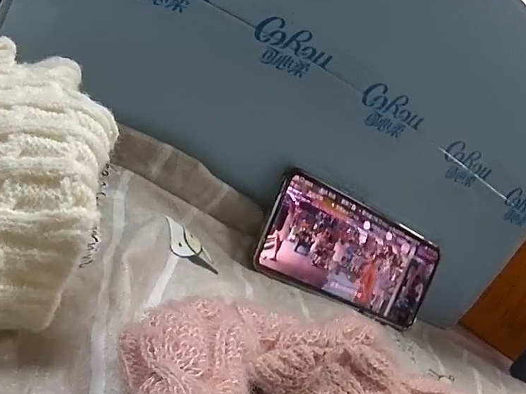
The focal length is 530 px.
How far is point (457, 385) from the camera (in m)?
0.376
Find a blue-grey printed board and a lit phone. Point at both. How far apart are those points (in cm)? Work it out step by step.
Blue-grey printed board: at (280, 22), depth ~ 30.5 cm
Lit phone: at (347, 248), depth ~ 38.2 cm
Gap across the image ~ 15.1 cm
Depth gap = 38.2 - 30.5 = 7.7 cm
Total distance = sqrt(gap across the image**2 + depth gap**2) = sqrt(15.1**2 + 7.7**2) = 16.9 cm
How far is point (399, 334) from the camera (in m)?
0.407
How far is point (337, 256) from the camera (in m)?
0.380
